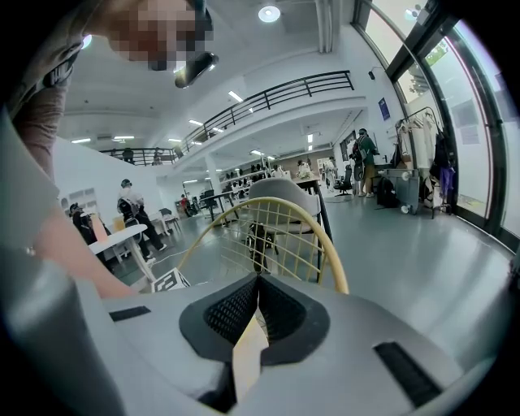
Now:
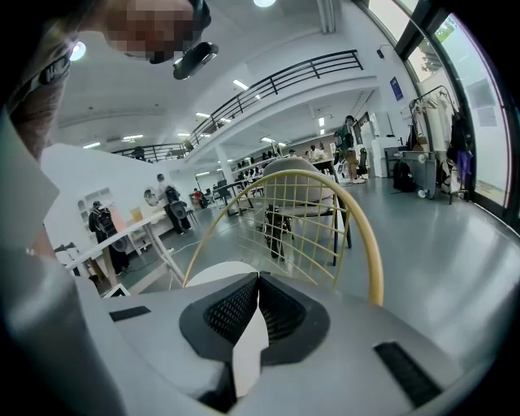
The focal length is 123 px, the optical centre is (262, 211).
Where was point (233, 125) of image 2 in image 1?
[225, 136]
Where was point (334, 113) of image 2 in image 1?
[322, 130]
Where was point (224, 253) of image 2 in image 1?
[207, 266]
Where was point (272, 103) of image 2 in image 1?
[264, 118]
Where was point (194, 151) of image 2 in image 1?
[184, 158]
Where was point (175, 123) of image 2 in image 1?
[167, 127]
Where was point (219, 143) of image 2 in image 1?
[209, 152]
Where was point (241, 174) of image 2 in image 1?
[229, 185]
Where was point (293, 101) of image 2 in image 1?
[284, 118]
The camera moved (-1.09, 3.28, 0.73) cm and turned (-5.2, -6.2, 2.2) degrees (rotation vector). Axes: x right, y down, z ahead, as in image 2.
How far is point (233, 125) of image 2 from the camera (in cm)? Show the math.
Match in image 1: (225, 136)
Lens distortion: too large to triangulate
Depth ~ 322.3 cm
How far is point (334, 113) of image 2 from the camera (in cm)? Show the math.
Match in image 1: (322, 130)
Lens distortion: too large to triangulate
Depth ~ 367.7 cm
